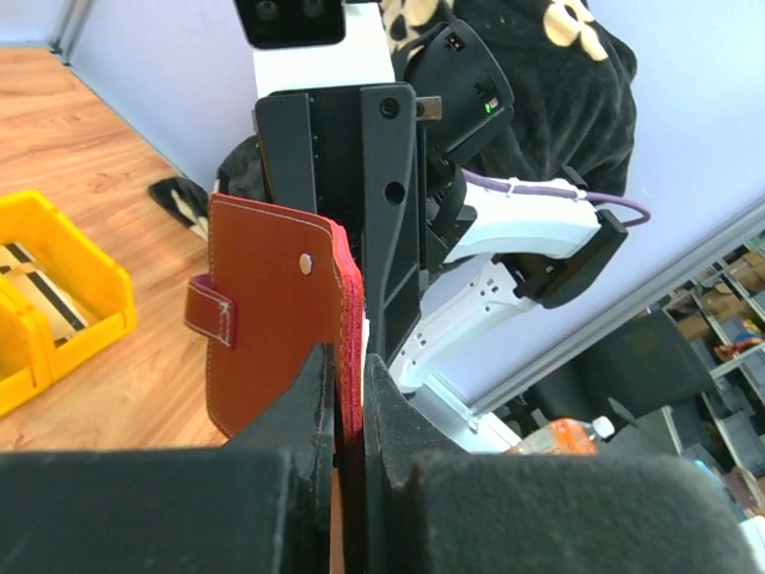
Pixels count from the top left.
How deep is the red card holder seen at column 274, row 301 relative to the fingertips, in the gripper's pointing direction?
Estimated 0.022 m.
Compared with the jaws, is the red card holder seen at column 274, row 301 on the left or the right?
Easy: left.
